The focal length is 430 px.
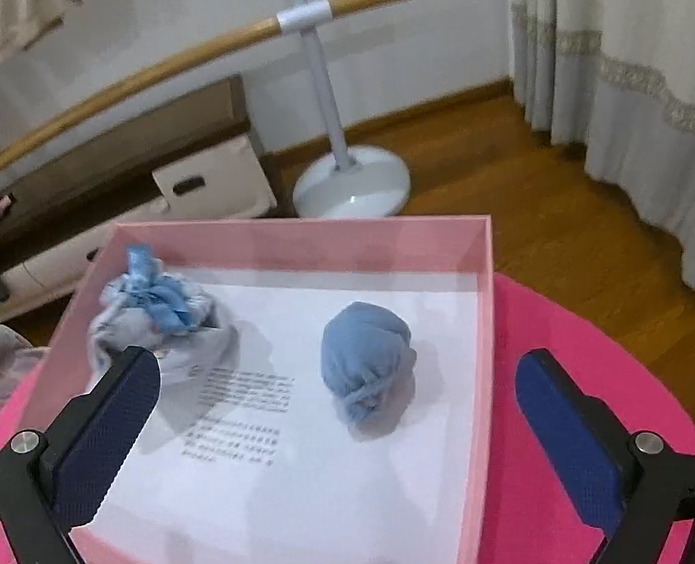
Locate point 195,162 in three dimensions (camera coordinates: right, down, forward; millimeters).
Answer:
(-411, -317, 1061)

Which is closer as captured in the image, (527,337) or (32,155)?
(527,337)

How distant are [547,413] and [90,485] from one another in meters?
0.10

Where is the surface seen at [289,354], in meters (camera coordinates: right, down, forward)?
(-0.036, 0.046, 0.266)

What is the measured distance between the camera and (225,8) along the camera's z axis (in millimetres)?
1067

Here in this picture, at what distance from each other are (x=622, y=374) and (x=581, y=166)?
1.28 meters

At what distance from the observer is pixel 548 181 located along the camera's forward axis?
4.079ft

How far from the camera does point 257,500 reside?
8.41 inches

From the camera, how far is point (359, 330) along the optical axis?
0.22 m

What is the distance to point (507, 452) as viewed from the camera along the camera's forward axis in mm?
204

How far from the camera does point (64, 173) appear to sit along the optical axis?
1.12 metres

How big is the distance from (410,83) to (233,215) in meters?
0.84

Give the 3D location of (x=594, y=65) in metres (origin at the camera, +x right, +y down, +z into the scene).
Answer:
(0.740, -0.611, 0.975)

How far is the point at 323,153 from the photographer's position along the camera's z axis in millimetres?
1558

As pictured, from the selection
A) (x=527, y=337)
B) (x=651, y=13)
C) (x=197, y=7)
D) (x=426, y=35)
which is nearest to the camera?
(x=527, y=337)

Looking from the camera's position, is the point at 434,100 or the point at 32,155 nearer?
the point at 32,155

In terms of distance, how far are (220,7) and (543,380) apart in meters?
1.36

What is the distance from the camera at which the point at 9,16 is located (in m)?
0.61

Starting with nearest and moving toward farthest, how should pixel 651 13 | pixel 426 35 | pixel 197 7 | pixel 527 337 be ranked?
pixel 527 337
pixel 651 13
pixel 197 7
pixel 426 35

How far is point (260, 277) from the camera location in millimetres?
308

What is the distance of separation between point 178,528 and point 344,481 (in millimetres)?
104

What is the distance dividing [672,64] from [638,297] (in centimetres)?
60.1

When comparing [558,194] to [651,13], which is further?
[558,194]
